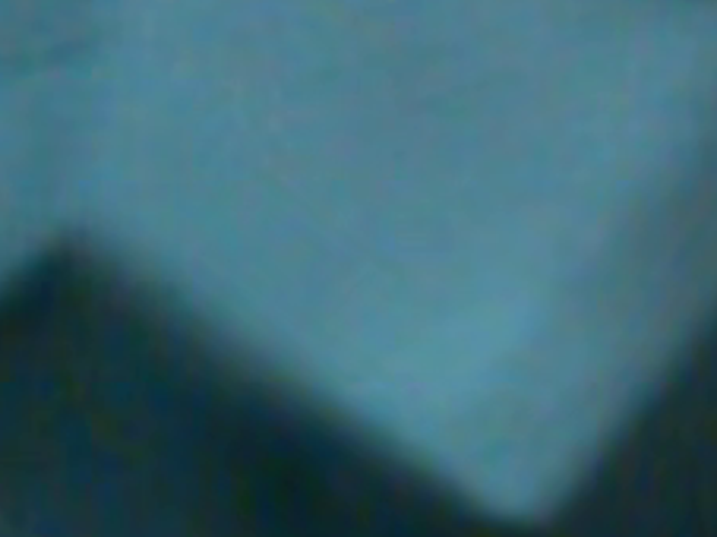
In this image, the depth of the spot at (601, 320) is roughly 0.198 meters.
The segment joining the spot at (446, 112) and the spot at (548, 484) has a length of 0.084 meters.
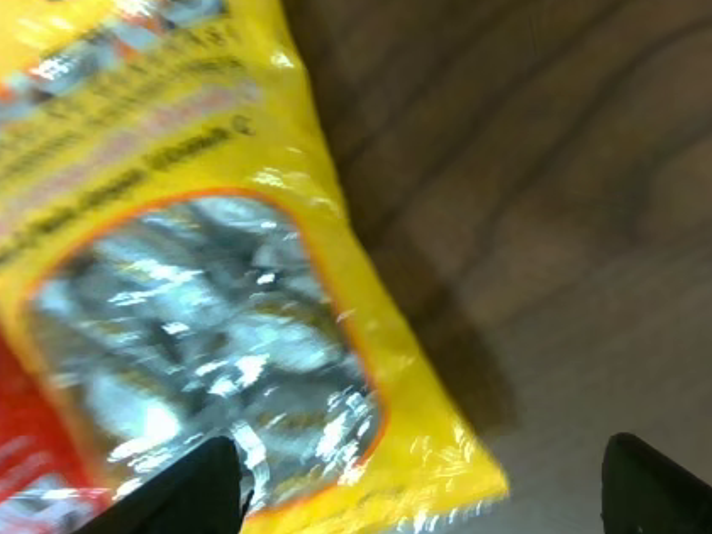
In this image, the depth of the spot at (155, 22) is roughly 0.139 meters.
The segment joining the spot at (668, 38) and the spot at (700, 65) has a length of 0.010 meters.
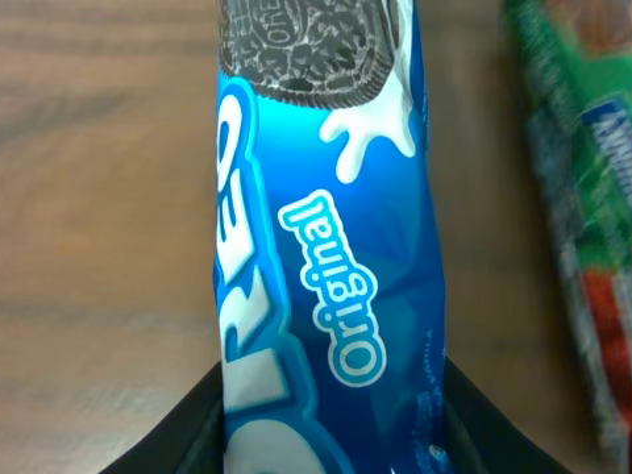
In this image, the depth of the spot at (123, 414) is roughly 0.106 meters.
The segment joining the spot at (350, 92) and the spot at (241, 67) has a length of 0.021 meters.
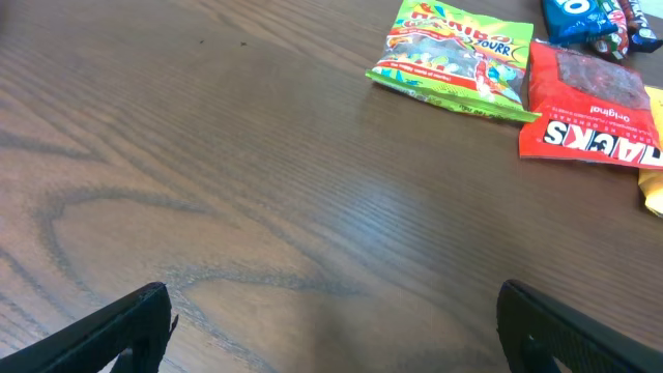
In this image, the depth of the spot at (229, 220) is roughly 0.215 meters.
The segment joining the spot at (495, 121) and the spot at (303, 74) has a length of 0.175 meters.
